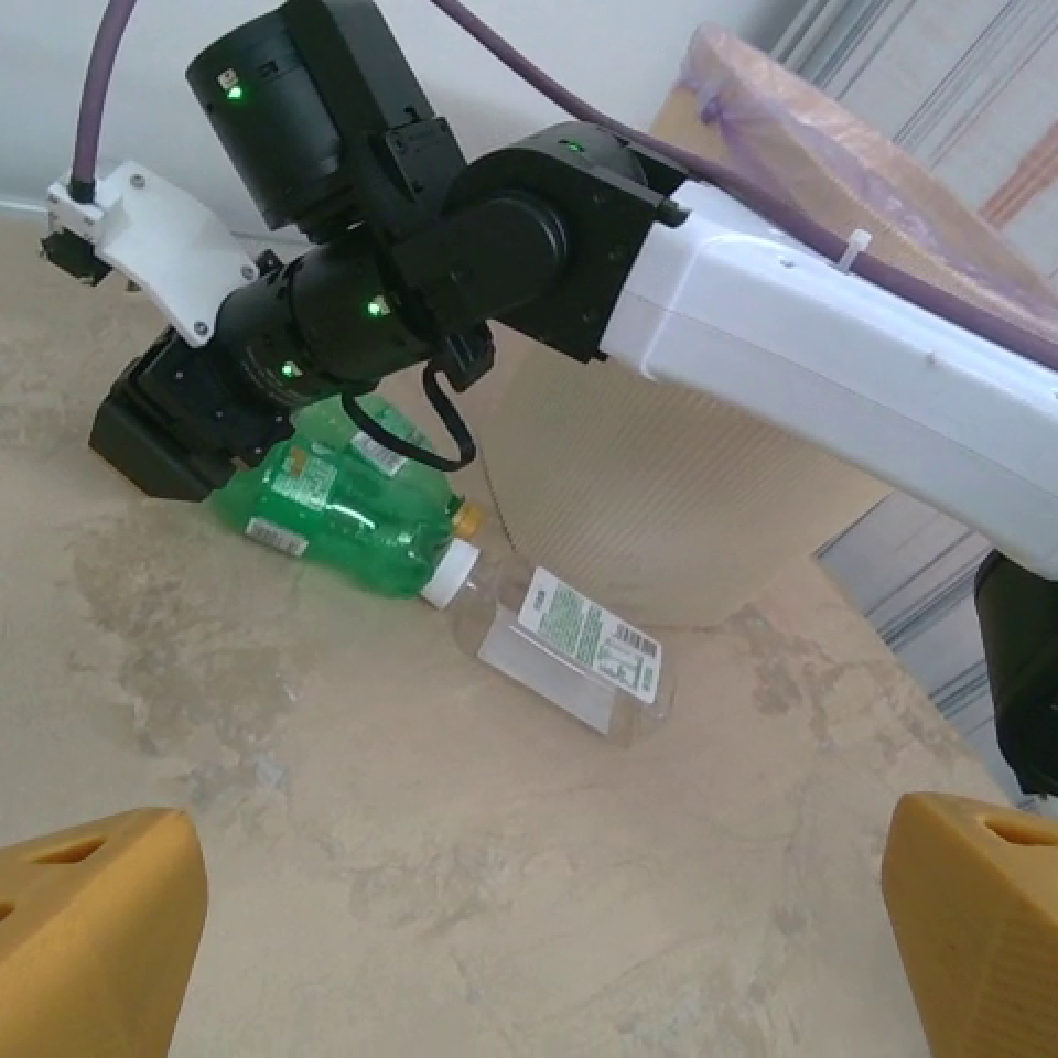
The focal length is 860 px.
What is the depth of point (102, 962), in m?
0.075
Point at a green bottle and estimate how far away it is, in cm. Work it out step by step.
Location: (309, 501)
Edge pixels: (315, 559), (358, 460)
Apparent span = sqrt((358 - 315)^2 + (559 - 460)^2) = 108 px
Real span ≈ 5.8 cm
Depth = focal length * real span / apparent span = 860 * 5.8 / 108 = 46.2 cm
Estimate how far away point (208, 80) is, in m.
0.282
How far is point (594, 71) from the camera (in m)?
0.813
